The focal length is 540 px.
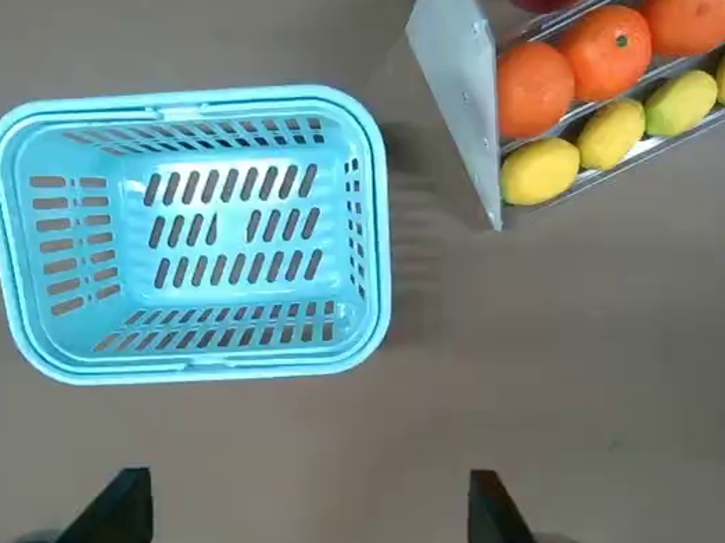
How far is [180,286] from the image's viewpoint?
614 millimetres

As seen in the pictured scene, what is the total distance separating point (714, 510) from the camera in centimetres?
67.7

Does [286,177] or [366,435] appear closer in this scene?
[286,177]

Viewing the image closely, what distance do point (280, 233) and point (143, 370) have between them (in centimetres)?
22.7

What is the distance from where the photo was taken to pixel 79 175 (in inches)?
20.52

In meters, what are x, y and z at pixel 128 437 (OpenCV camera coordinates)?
(-0.288, 0.204, 0.637)

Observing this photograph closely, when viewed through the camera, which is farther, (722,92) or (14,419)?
(14,419)

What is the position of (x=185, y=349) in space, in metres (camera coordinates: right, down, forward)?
(-0.160, 0.071, 0.475)

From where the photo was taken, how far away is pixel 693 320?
0.64 m

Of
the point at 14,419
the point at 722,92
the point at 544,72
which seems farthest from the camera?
the point at 14,419

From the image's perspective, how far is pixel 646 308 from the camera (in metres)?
0.64

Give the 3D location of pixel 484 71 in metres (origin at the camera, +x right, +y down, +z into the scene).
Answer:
(0.090, -0.148, 0.410)

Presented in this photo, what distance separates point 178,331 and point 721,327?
24.29 inches

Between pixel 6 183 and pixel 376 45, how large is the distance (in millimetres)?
382

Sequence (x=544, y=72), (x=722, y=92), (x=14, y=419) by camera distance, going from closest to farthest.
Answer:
(x=544, y=72), (x=722, y=92), (x=14, y=419)

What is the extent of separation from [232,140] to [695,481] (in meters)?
0.69

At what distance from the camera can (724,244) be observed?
629mm

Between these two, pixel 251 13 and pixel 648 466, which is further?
pixel 648 466

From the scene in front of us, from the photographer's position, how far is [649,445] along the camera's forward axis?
66.1 cm

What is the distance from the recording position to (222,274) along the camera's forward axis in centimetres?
61.3

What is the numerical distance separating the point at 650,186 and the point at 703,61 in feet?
0.43

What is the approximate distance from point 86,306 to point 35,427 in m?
0.23

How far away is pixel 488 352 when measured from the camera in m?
0.64
